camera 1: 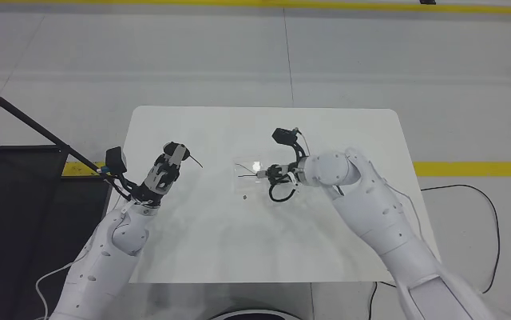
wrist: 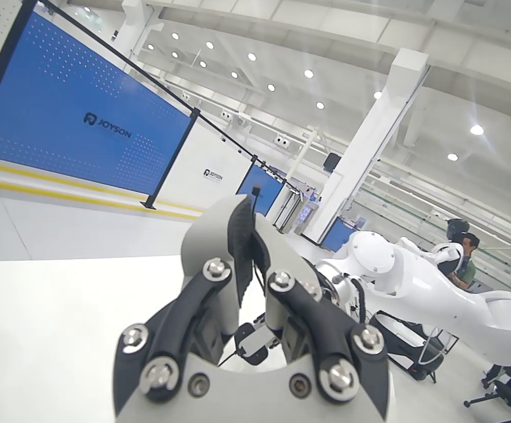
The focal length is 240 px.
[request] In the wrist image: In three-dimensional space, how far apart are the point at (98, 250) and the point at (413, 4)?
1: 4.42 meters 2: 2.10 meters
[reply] 1
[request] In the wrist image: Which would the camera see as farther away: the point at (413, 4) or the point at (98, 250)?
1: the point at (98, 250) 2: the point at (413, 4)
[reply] 2
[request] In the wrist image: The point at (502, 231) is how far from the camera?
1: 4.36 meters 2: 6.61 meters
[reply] 1
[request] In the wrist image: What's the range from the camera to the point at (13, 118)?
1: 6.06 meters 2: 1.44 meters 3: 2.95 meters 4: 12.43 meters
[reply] 2
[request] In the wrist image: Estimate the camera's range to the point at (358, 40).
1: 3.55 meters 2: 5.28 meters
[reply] 1
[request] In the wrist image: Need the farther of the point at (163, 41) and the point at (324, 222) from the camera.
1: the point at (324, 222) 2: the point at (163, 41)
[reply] 2
